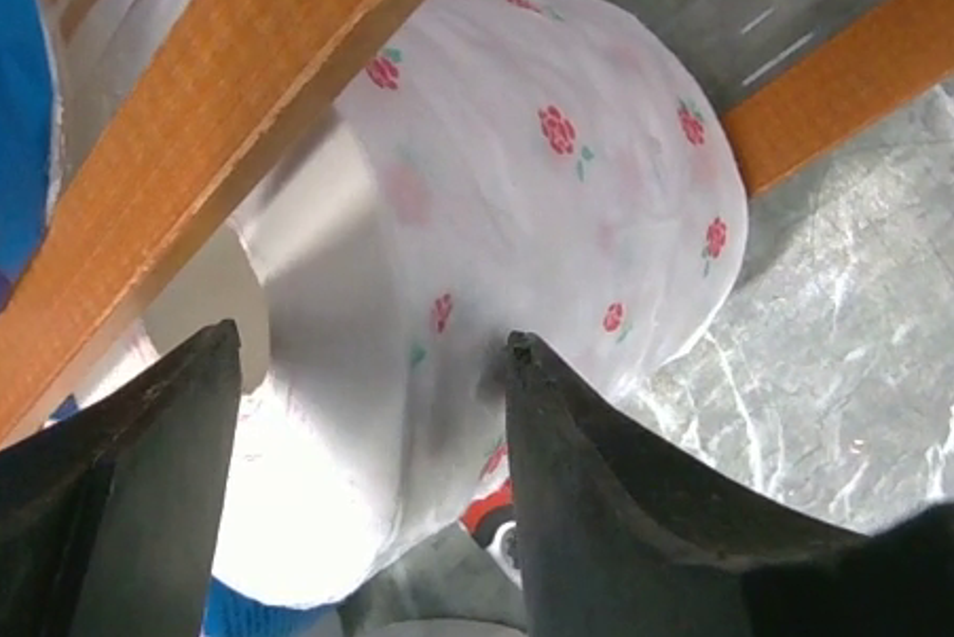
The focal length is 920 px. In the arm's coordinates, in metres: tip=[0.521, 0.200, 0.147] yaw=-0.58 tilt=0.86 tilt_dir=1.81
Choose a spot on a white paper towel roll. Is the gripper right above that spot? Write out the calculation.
White paper towel roll: at (508, 197)
Where the gripper would land: (368, 345)
Gap right in the image ≈ 0.013 m
Gap up in the image ≈ 0.024 m
Image right, in the arm's axes = (cos(yaw), sin(yaw)) = (cos(-0.58), sin(-0.58)) = (0.836, -0.548)
Image up, in the arm's axes = (-sin(yaw), cos(yaw)) = (0.548, 0.836)
Move = gap right × image right + gap up × image up = 0.013 × (0.836, -0.548) + 0.024 × (0.548, 0.836) = (0.024, 0.013) m
New position = tip + move = (0.521, 0.200) + (0.024, 0.013) = (0.545, 0.213) m
Distance to move = √(0.024² + 0.013²) = 0.027 m
Lined up (within 0.02 m)? 0.027 ≥ 0.02, so no
